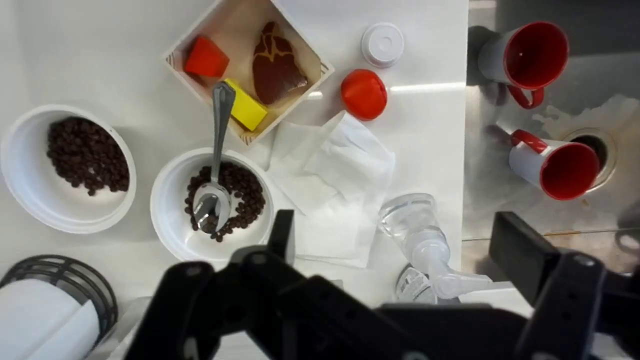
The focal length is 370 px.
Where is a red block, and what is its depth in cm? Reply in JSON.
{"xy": [207, 61], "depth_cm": 40.8}
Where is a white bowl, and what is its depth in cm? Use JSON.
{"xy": [76, 213], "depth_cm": 49.0}
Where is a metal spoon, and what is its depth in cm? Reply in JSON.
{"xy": [212, 198], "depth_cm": 47.3}
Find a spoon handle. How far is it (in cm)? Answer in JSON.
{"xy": [223, 93], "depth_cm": 38.6}
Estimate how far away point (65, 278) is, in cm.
50.6
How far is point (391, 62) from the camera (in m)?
0.425
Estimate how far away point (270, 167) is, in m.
0.475
